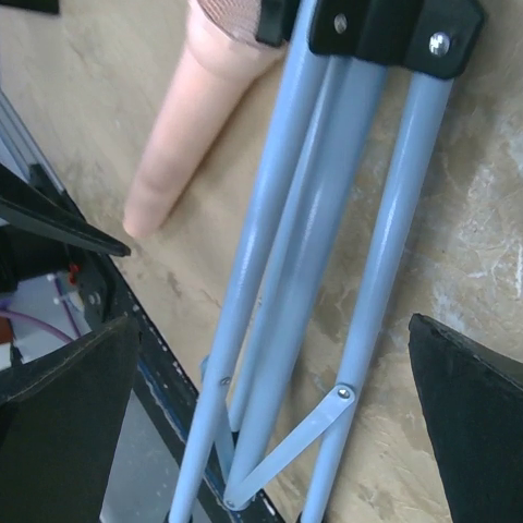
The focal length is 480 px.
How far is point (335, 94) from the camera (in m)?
0.18
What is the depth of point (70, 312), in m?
0.60
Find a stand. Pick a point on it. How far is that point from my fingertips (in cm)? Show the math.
Where the fingertips would meet: at (268, 352), depth ≈ 14.8 cm
Stand: at (353, 37), depth ≈ 14.6 cm
Forward = object depth - fingertip depth = 14.6 - 14.8 = -0.2 cm
Right of the fingertips ≈ 2.6 cm
Down from the fingertips ≈ -9.7 cm
Total distance = √(forward² + right² + down²) = √((-0.2)² + 2.6² + (-9.7)²) = 10.0 cm
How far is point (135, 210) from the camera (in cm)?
33.1
